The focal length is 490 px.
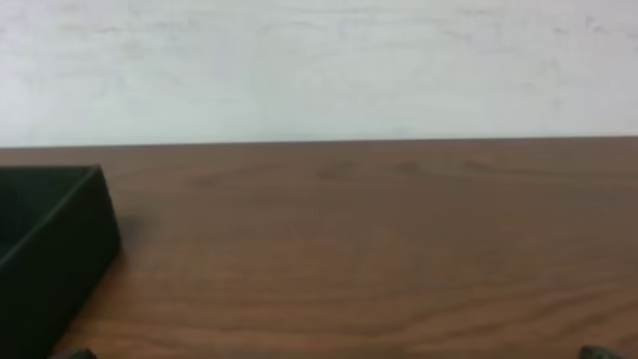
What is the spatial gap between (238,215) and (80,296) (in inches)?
6.17

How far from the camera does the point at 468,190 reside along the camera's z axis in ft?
1.647

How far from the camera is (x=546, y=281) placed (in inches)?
14.52

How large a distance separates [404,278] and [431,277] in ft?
0.071

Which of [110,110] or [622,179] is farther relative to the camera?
[110,110]

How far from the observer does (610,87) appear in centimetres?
60.7

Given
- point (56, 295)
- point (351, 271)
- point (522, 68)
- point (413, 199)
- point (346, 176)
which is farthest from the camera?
point (522, 68)

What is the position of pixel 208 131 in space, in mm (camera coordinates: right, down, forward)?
(-141, -61, 633)

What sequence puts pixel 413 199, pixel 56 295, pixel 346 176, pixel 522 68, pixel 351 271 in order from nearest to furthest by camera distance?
pixel 56 295 < pixel 351 271 < pixel 413 199 < pixel 346 176 < pixel 522 68

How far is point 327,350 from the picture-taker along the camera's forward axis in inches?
12.39

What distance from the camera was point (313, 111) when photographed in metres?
0.621

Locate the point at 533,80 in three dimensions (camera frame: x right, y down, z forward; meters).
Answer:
(0.265, -0.122, 0.604)

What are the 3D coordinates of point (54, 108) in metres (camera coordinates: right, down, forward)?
(-0.330, -0.088, 0.621)

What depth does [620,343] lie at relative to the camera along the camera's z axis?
0.312 m

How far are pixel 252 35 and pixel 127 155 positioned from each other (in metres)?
0.209

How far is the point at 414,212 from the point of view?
465 mm

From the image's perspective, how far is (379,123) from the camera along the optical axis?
2.062 ft

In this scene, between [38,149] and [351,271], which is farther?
[38,149]

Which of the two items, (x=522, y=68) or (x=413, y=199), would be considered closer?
(x=413, y=199)

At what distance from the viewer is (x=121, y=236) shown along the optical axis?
1.445 feet

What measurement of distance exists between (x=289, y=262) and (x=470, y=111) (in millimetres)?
345

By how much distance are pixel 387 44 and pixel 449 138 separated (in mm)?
142

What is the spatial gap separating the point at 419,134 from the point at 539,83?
159mm
